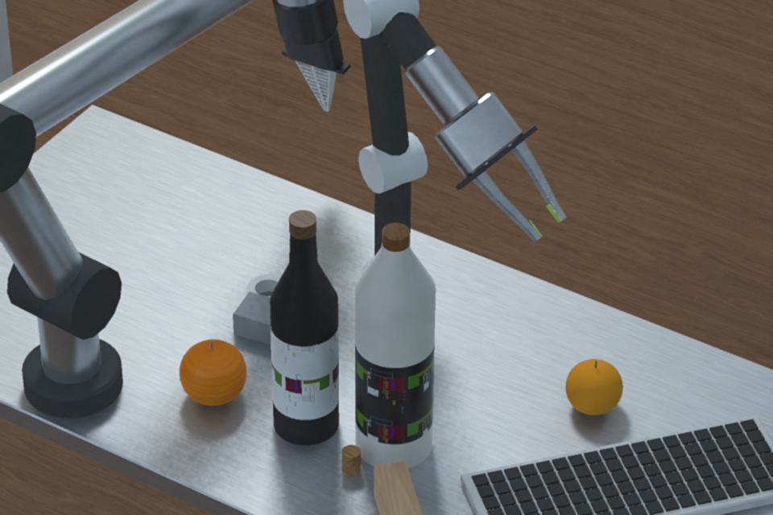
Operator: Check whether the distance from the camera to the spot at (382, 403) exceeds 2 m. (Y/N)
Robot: Y.
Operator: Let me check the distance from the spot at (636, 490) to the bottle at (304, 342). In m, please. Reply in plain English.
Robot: 0.40 m
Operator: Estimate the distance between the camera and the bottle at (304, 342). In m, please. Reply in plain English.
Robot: That's 2.95 m.
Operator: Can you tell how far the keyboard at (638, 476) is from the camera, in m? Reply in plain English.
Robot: The keyboard at (638, 476) sits about 2.99 m away.
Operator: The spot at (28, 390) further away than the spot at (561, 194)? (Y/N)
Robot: N.
